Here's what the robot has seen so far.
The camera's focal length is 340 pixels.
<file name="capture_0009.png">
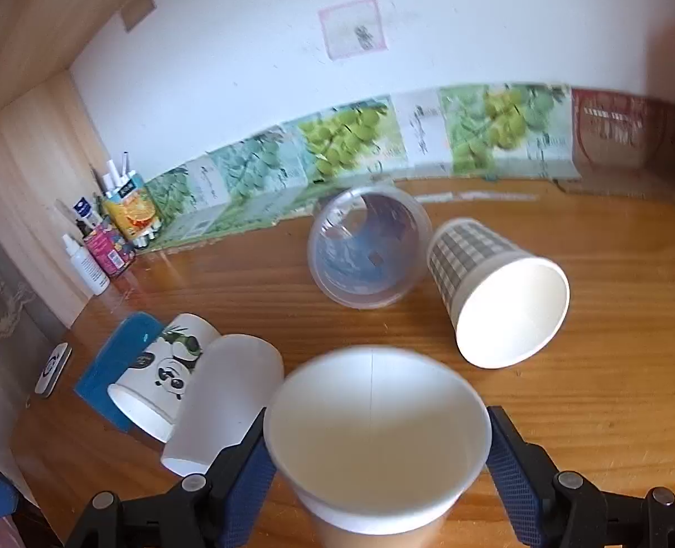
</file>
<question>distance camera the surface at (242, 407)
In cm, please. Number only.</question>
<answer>17.2</answer>
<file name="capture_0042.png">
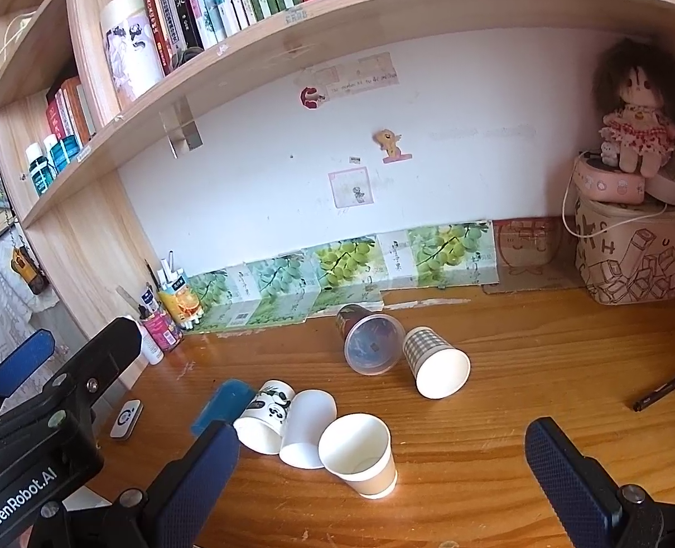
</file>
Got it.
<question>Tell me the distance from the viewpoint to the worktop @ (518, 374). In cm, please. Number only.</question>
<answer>38.4</answer>
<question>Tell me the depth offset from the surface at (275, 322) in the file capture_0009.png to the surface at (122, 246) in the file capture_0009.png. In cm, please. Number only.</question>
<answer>27.3</answer>
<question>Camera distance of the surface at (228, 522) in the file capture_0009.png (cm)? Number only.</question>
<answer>6.1</answer>
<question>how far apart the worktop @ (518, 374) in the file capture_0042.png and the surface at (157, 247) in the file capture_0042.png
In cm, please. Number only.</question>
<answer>83.7</answer>
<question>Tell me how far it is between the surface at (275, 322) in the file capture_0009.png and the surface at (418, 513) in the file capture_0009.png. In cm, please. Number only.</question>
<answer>23.2</answer>
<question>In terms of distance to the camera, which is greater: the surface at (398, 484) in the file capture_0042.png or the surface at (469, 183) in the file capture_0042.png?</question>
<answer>surface at (469, 183) in the file capture_0042.png</answer>
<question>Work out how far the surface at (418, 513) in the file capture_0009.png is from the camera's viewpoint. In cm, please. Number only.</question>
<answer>6.6</answer>
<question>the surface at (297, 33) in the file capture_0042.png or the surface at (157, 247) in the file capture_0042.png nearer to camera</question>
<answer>surface at (297, 33) in the file capture_0042.png</answer>
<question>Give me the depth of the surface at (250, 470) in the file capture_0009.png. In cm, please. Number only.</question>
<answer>8.0</answer>
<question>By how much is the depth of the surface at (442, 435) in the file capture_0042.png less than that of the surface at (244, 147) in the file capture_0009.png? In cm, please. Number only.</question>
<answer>13.5</answer>
